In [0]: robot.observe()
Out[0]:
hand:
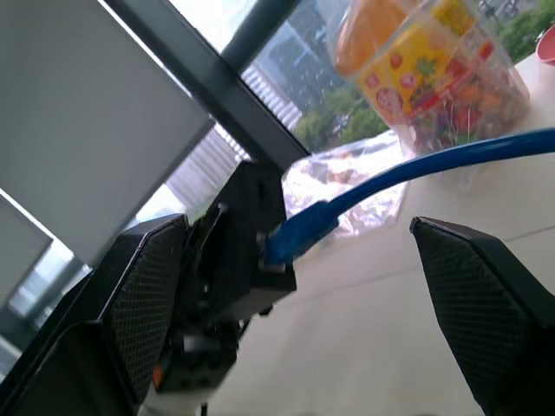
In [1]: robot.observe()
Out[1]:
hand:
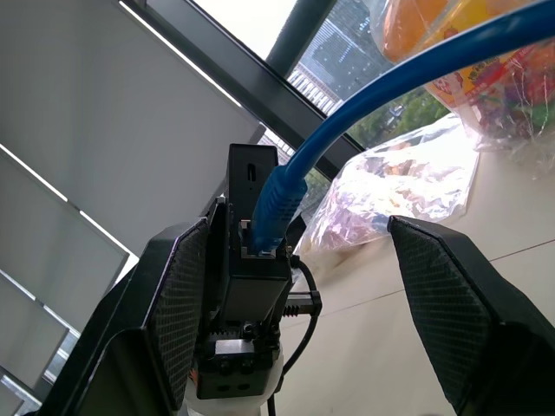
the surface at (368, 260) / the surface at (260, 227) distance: 40.8 centimeters
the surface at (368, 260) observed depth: 47.4 centimeters
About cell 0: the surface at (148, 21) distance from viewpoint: 94.6 centimeters
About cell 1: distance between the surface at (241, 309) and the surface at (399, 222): 6.4 centimeters
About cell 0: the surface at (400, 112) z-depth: 38.9 centimeters
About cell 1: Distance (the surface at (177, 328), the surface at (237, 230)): 4.5 centimeters
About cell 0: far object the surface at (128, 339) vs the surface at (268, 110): The surface at (268, 110)
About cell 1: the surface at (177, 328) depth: 7.0 centimeters
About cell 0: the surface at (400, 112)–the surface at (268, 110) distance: 82.9 centimeters
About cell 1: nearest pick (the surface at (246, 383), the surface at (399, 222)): The surface at (399, 222)
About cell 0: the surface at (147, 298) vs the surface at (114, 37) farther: The surface at (114, 37)
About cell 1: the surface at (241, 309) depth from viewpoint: 12.5 centimeters
